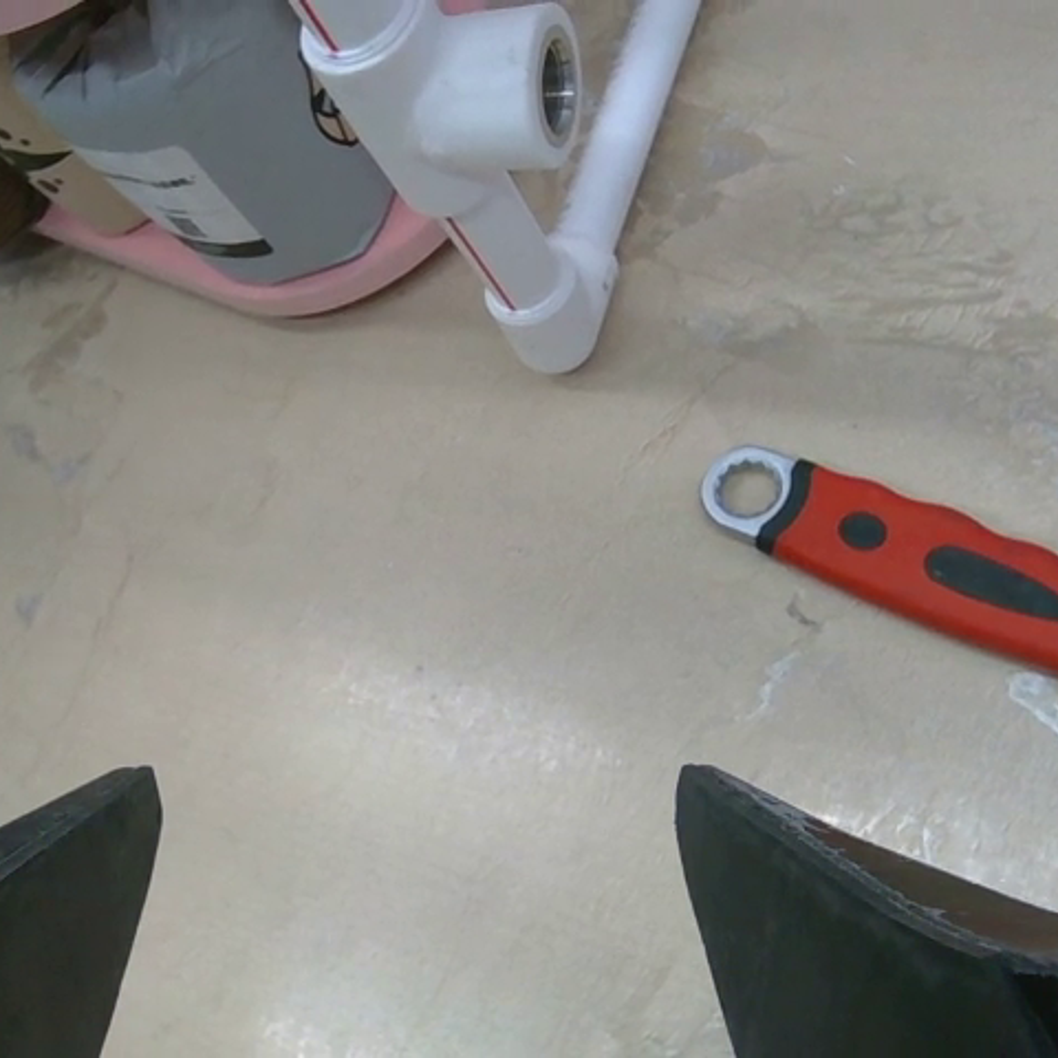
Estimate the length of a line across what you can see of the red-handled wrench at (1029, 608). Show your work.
Actual span: about 3.2 cm
Endpoints: (1010, 656), (1051, 554)
Span in the image = sqrt((1051 - 1010)^2 + (656 - 554)^2) = 110 px
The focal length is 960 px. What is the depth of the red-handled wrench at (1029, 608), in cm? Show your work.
Depth = focal length * actual span / span in the image = 960 * 3.2 / 110 = 27.9 cm
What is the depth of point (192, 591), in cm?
41.8
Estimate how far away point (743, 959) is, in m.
0.12
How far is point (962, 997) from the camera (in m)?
0.07
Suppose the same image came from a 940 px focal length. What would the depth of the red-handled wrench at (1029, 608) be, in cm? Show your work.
Depth = focal length * actual span / span in the image = 940 * 3.2 / 110 = 27.3 cm
